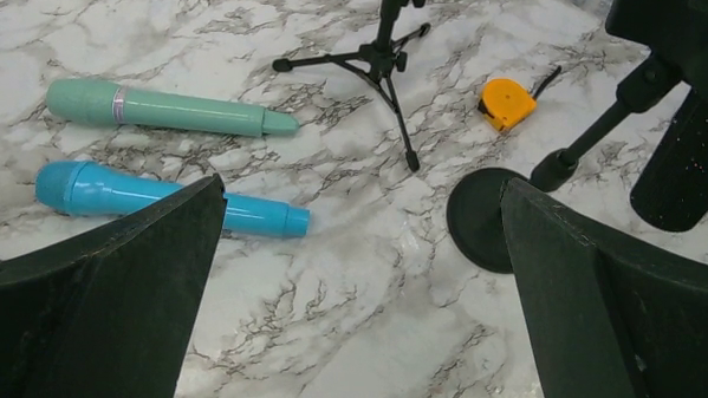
Would tapping the green microphone seen at (166,106) from the left move it closer to the middle of the image? yes
Sliding the blue microphone seen at (111,190) straight sideways in the image until it meets the orange tape measure seen at (510,99), which direction would it travel: left or right? right
Of the two upright gridlines in a rule-of-thirds overlay, which one, right or left, is more distant from the blue microphone seen at (111,190)? right
Suppose the green microphone seen at (166,106) is centered in the frame; which way should the camera turn to center the orange tape measure seen at (510,99) instead, left or right? right
